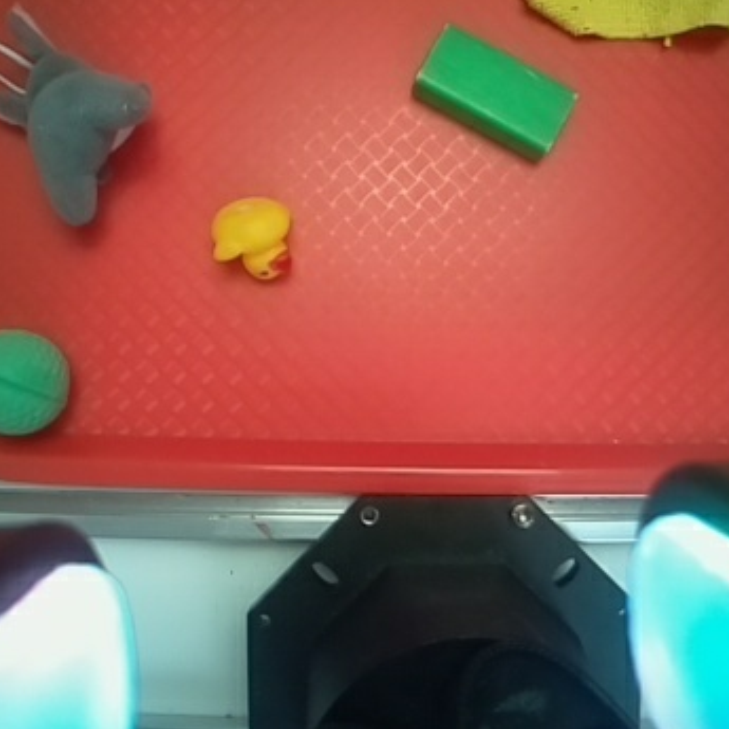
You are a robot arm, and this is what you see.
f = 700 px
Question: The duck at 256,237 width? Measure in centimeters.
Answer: roughly 2.8 centimeters

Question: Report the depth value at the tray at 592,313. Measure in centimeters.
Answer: It's roughly 28.6 centimeters from the lens.

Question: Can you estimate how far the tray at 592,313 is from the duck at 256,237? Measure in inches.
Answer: It comes to 5.4 inches.

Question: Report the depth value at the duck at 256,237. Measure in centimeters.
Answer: I'd estimate 25.8 centimeters.

